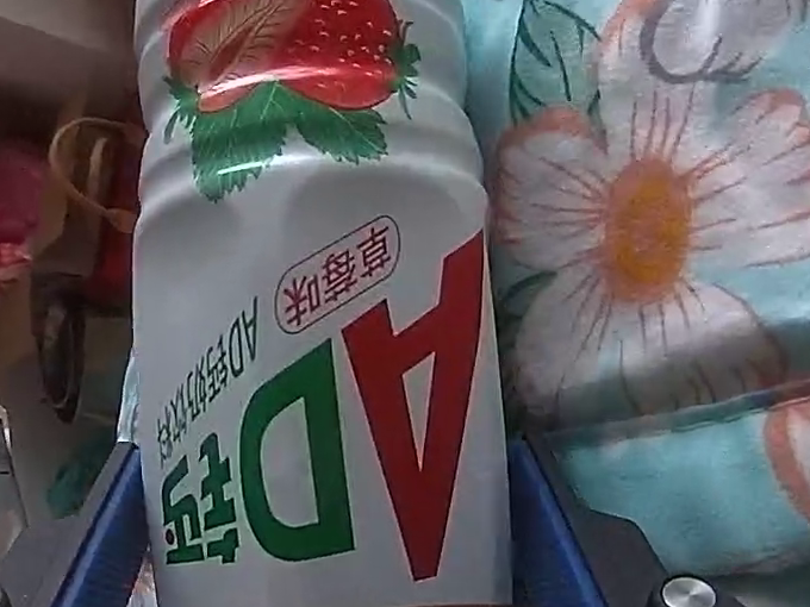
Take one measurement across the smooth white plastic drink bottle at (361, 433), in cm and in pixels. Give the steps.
Real size ≈ 5.3 cm
Endpoints: (140, 450), (504, 423)
Size in pixels = sqrt((504 - 140)^2 + (450 - 423)^2) = 365 px
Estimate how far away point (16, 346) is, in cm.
120.5
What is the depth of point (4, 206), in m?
1.168
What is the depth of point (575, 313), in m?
0.111
